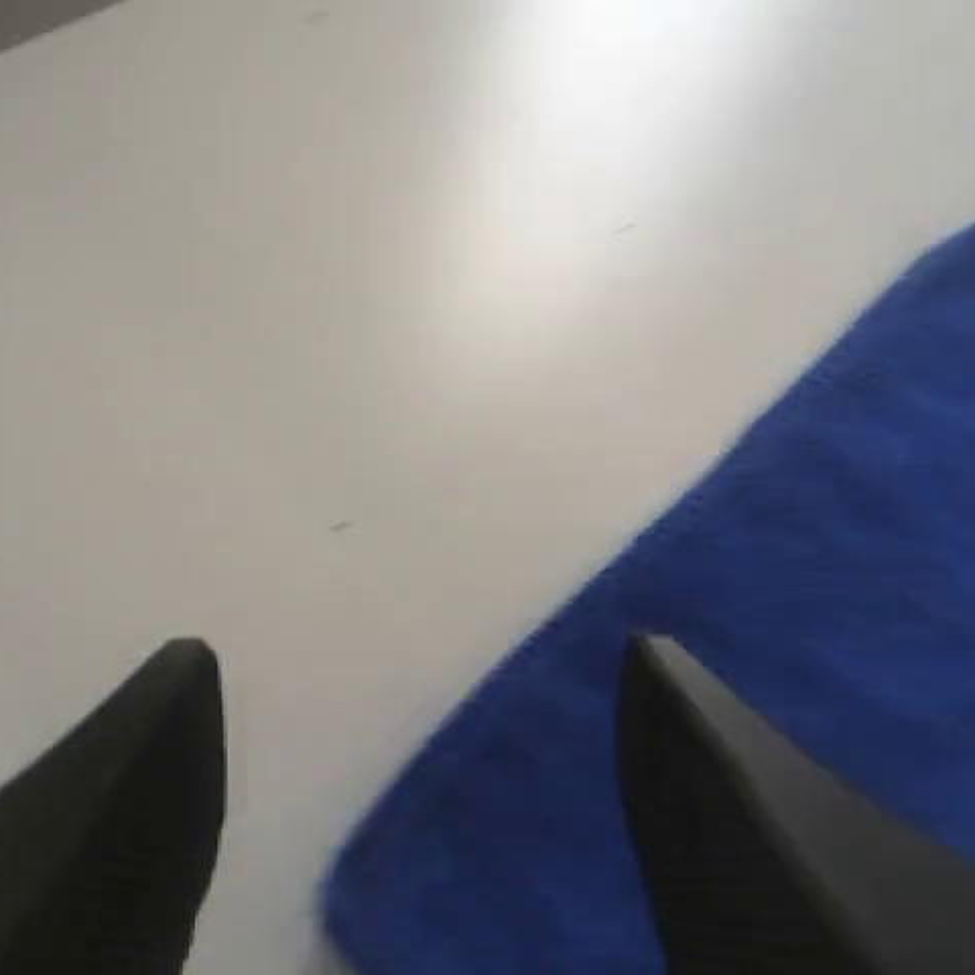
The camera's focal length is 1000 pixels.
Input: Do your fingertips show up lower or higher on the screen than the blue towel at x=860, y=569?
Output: lower
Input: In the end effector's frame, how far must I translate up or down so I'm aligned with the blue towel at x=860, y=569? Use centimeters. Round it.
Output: down: 4 cm
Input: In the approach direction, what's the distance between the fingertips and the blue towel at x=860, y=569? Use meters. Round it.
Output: roughly 0.12 m
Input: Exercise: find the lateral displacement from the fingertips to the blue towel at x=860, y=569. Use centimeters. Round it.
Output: right: 11 cm
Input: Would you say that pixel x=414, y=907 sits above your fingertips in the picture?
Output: no
